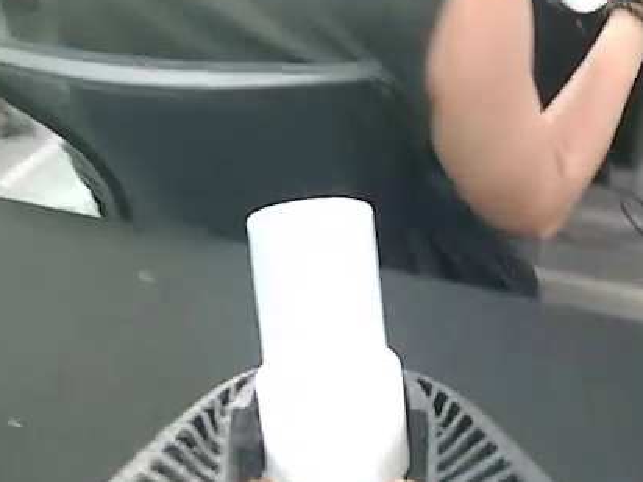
[INFO] estimated depth of the spot at pixel [255, 336] (centimeters): 50
[INFO] the spot at pixel [603, 315] z-depth (centimeters): 46
[INFO] the spot at pixel [205, 381] depth (centimeters): 47
[INFO] distance the spot at pixel [11, 134] to the spot at pixel [205, 381] (centimeters): 189
[INFO] the spot at pixel [604, 448] depth from viewpoint (centimeters): 40
[INFO] estimated 3D distance, the spot at pixel [604, 448] to the spot at pixel [404, 429] (centimeters): 32
[INFO] the spot at pixel [46, 325] / the spot at pixel [603, 315] distance (centimeters): 39
[INFO] depth reading for the spot at pixel [404, 429] (centimeters): 12
